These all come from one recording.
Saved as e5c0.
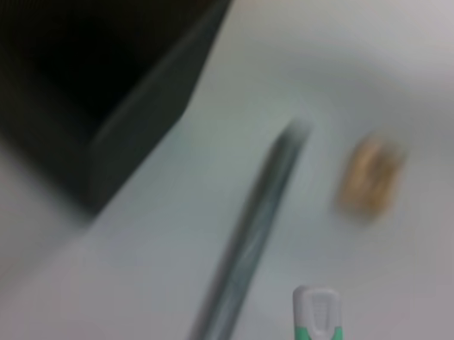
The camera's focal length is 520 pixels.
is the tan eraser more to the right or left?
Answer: right
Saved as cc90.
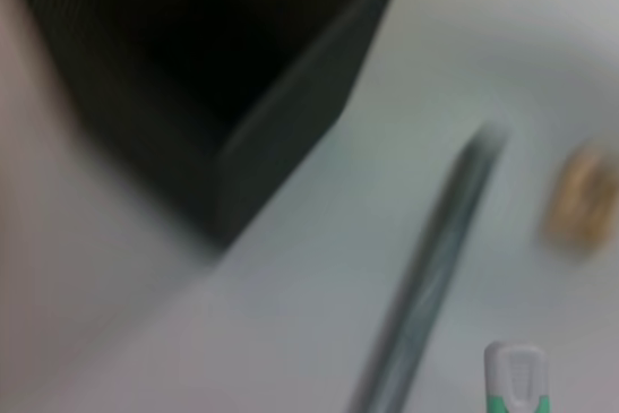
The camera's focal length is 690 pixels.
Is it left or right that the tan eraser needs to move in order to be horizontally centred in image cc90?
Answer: left
